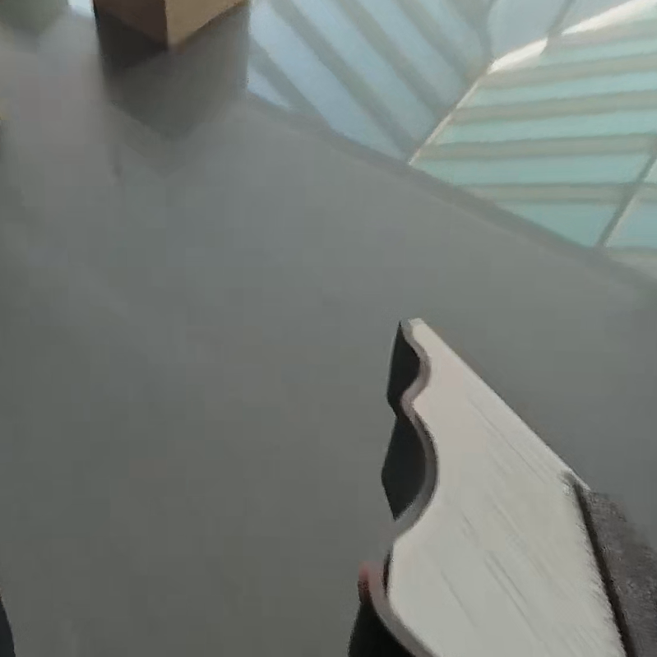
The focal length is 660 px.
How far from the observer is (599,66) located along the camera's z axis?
0.30 metres

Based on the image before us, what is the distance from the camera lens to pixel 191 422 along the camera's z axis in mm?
187

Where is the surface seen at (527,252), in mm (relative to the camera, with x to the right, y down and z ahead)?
(61, -23, 239)

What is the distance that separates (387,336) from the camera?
0.21 m

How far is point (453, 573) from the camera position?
0.08 meters

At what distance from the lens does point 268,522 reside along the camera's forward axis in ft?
0.57

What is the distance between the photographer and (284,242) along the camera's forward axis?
0.23m

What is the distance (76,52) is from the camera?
0.901 feet

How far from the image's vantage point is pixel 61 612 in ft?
0.50

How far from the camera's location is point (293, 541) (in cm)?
17.2
